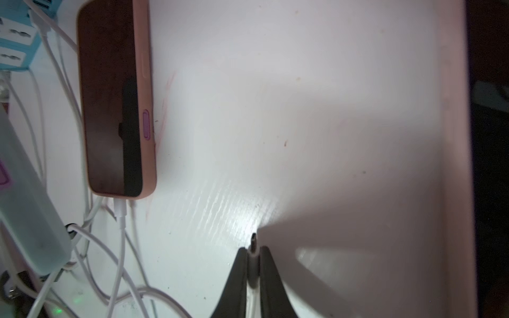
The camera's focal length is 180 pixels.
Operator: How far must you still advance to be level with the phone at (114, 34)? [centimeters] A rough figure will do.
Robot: 10 cm
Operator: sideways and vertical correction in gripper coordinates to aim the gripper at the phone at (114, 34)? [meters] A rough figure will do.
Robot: left by 0.11 m, up by 0.10 m
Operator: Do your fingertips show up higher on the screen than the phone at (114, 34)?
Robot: no
